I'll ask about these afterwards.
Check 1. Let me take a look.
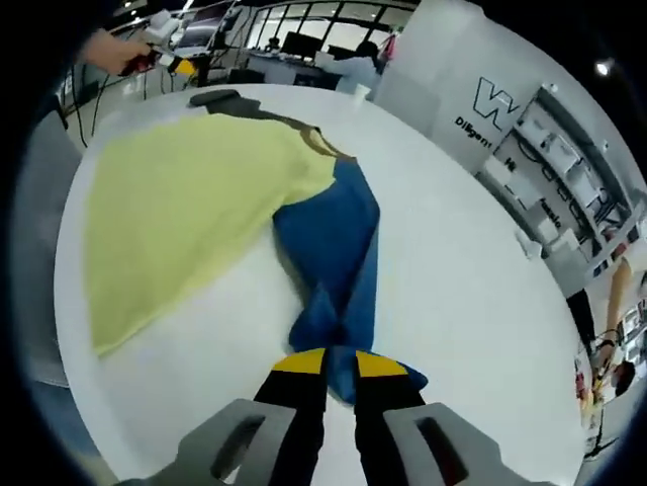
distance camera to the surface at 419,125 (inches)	41.5
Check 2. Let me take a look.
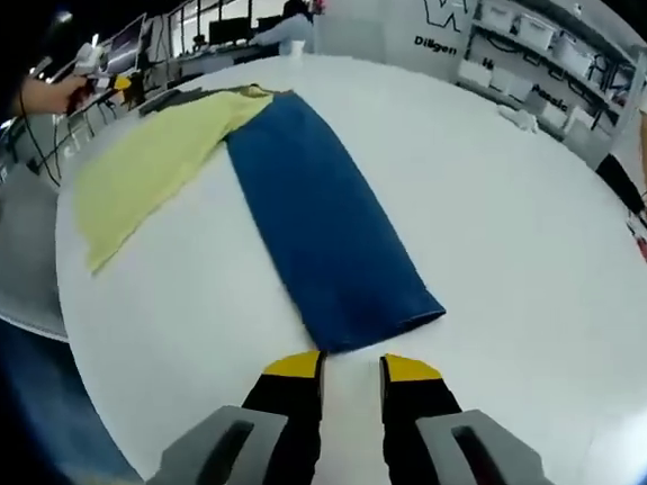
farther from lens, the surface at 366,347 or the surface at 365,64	surface at 365,64
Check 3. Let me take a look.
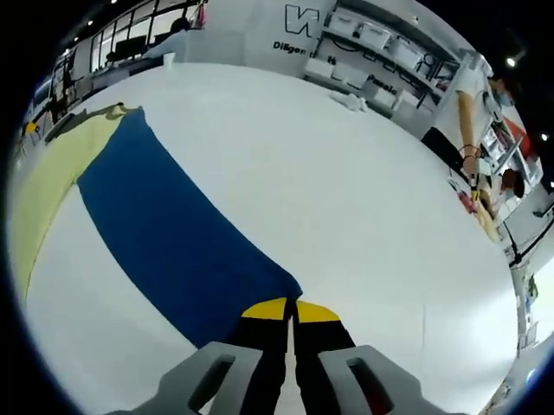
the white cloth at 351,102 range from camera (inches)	21.2
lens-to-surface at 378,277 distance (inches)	6.7
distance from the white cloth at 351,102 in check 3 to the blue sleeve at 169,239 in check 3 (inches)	26.8
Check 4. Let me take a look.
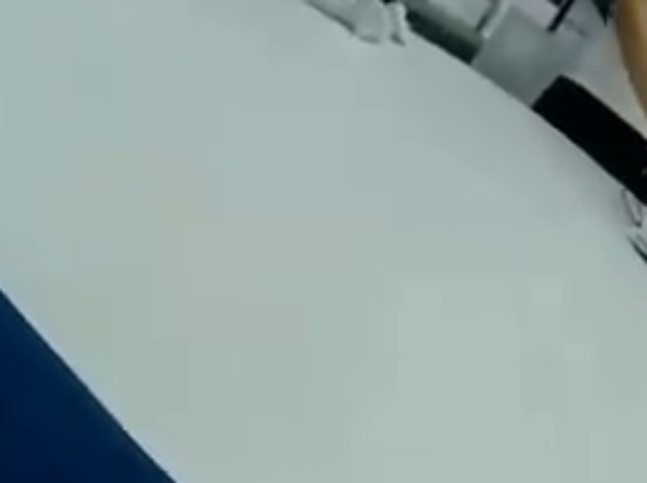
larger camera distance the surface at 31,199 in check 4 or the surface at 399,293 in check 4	surface at 399,293 in check 4
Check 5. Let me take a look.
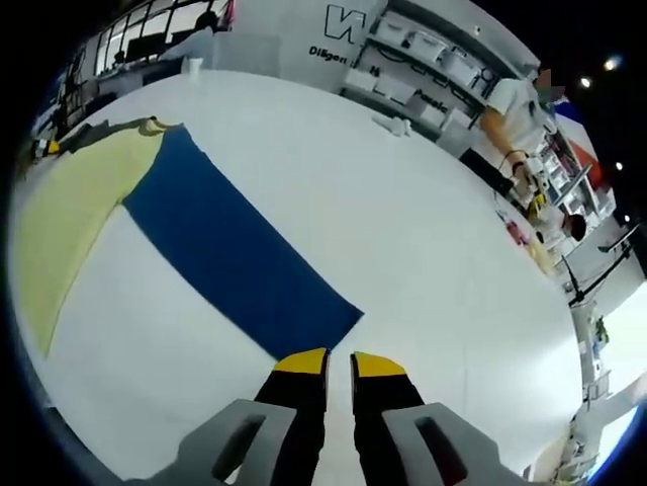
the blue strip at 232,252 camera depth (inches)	7.7
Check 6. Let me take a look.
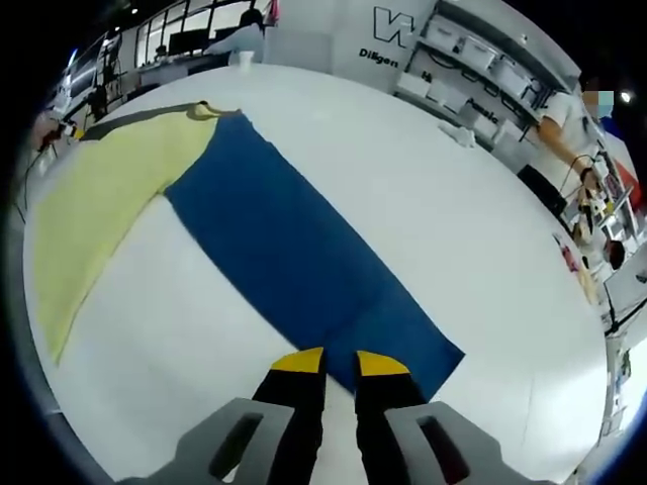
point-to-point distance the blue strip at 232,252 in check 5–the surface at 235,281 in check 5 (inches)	1.2
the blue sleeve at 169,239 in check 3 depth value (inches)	5.1
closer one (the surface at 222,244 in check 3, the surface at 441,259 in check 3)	surface at 222,244 in check 3
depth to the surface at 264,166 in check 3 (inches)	8.8
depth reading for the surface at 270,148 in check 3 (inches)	9.9
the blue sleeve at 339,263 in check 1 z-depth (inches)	7.9
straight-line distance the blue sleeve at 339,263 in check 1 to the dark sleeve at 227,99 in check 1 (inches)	20.2
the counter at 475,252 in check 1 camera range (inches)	13.4
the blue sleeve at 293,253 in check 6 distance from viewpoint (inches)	6.6
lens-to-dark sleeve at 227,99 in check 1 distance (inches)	15.1
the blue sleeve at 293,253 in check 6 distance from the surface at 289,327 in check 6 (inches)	2.3
